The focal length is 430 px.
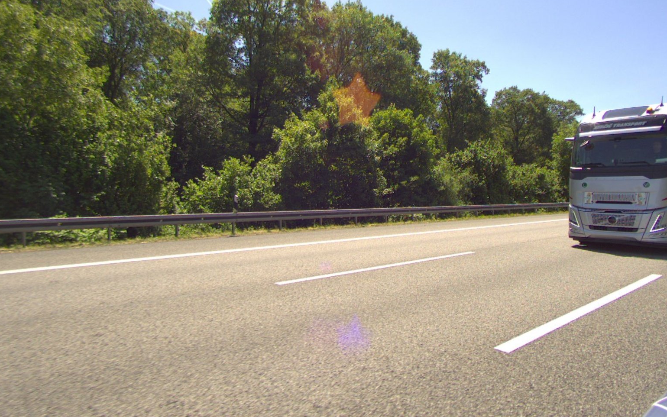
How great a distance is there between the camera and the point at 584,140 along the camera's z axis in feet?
40.8

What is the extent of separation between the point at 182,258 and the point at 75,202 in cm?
801

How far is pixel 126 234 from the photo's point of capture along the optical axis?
14801mm

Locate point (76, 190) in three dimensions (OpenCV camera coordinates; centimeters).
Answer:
(-1024, -69, 1681)

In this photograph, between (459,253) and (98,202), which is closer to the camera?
(459,253)

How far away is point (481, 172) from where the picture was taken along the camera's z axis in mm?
32974

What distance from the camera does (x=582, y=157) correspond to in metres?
12.3

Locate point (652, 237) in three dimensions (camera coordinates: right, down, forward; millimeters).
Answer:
(7825, 664, 10803)

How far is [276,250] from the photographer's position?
10.5m

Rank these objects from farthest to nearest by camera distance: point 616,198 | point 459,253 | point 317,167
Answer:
point 317,167
point 616,198
point 459,253

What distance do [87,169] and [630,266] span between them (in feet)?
51.5

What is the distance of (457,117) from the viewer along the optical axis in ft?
221

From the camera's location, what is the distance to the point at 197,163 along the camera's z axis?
35.4m

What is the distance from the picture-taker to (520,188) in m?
35.3

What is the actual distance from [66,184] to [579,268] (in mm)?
15015

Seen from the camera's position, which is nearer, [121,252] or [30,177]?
[121,252]

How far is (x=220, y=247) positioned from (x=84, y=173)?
7.00 m

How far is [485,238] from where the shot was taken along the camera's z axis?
13.3 metres

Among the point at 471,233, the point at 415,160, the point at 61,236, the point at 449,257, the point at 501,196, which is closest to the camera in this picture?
the point at 449,257

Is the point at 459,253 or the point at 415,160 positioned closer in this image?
the point at 459,253

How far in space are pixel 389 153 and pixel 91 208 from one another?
17958 mm

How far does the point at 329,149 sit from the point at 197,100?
18282 millimetres

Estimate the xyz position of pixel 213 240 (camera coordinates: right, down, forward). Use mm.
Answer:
(-3414, 883, 12192)
